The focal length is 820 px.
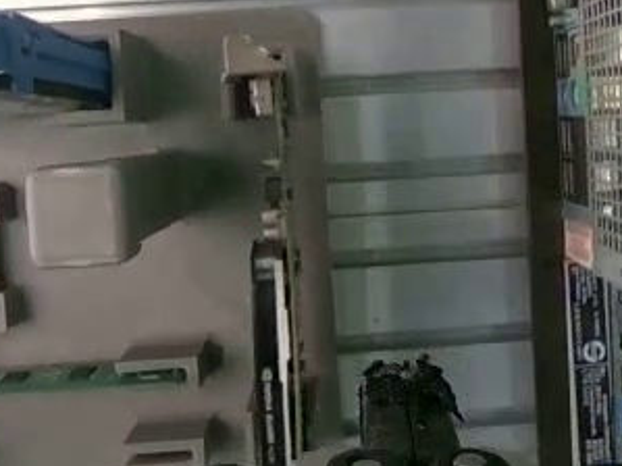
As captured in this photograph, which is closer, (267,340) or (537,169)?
(267,340)

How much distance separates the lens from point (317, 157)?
0.373m

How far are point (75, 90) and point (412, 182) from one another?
155 millimetres

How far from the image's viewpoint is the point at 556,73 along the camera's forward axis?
1.153 feet

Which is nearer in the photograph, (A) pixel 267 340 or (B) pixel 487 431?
(A) pixel 267 340

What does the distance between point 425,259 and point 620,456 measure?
123 mm

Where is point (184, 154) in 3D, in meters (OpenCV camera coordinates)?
(-0.057, -0.036, 0.374)

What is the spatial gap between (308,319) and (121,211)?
16.0 centimetres

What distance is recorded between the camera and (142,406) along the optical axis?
38.8 centimetres

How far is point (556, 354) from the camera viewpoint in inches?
14.54

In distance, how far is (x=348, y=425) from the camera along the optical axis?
39.1cm

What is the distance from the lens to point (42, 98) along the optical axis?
0.913ft

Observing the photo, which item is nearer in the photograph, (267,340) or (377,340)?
(267,340)

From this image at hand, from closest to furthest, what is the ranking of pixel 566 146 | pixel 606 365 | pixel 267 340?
pixel 267 340 → pixel 566 146 → pixel 606 365

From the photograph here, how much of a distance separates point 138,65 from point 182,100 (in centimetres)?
2.7

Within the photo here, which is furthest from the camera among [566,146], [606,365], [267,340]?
[606,365]

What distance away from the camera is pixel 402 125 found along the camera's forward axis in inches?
14.68

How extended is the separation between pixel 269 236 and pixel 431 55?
12.1 centimetres

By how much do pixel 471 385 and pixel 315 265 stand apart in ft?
0.304

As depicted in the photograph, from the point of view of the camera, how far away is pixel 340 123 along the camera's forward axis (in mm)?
374

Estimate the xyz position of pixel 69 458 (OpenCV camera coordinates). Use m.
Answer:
(-0.109, 0.102, 0.392)

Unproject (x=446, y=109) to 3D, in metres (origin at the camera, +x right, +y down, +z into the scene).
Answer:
(0.062, -0.057, 0.371)

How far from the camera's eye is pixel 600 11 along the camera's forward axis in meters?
0.288
